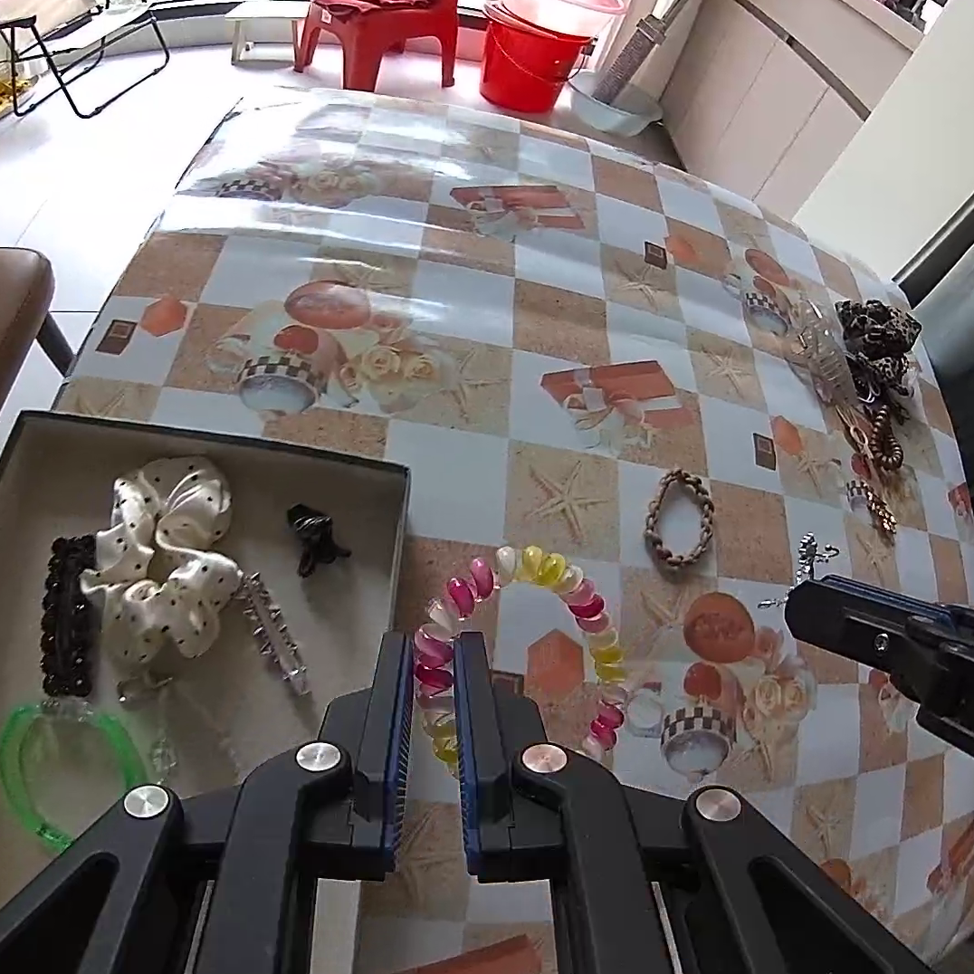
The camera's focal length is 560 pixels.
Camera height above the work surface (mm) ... 264
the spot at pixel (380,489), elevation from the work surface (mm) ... 17
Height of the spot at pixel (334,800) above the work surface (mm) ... 182
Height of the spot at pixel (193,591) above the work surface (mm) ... 37
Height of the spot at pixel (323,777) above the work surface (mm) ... 183
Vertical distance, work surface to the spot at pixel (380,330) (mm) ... 0
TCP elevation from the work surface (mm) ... 131
